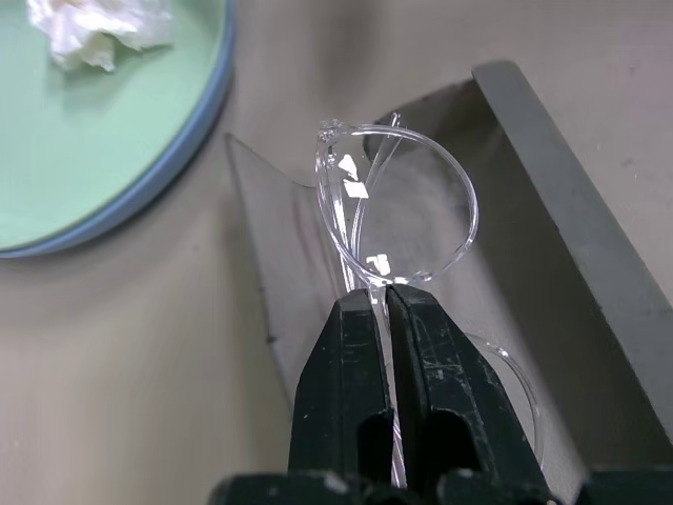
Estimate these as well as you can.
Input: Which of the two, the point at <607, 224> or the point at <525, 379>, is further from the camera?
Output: the point at <525, 379>
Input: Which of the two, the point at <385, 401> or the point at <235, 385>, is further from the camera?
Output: the point at <235, 385>
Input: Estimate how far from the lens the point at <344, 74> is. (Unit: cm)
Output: around 17.6 centimetres
